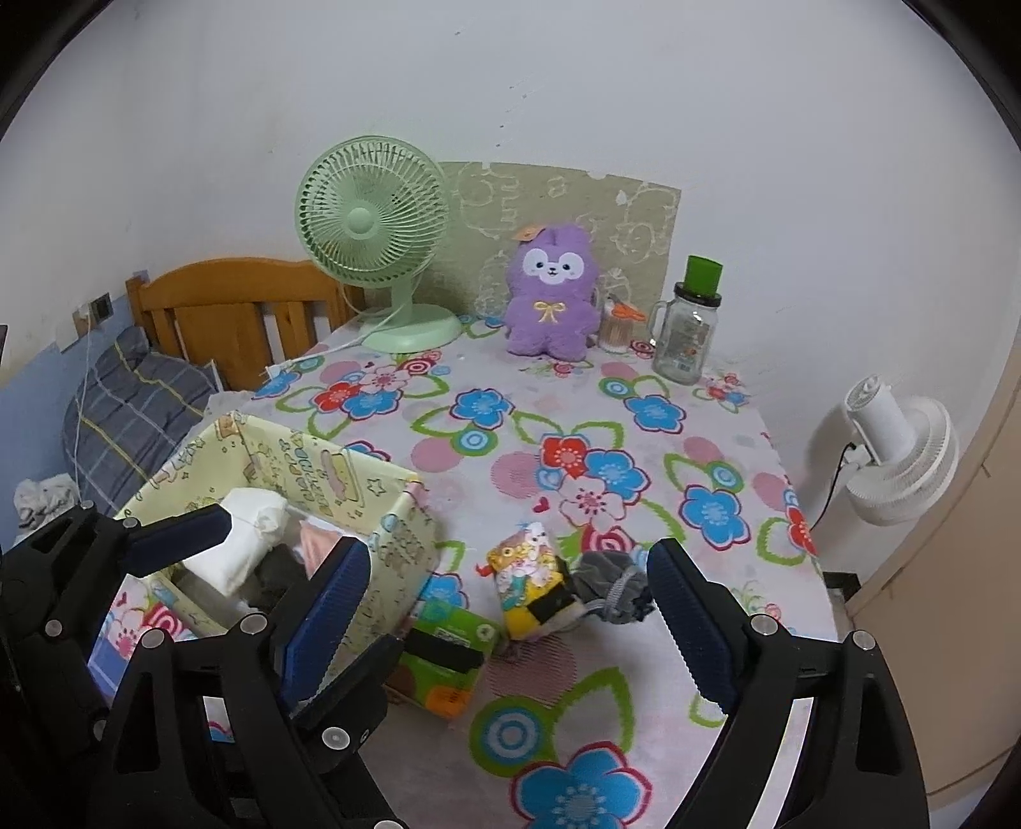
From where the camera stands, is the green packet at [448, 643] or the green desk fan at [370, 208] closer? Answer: The green packet
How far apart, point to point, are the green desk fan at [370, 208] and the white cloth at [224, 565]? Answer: Approx. 0.413 m
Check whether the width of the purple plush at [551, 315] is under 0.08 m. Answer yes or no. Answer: No
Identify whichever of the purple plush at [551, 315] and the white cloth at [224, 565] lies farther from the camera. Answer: The purple plush
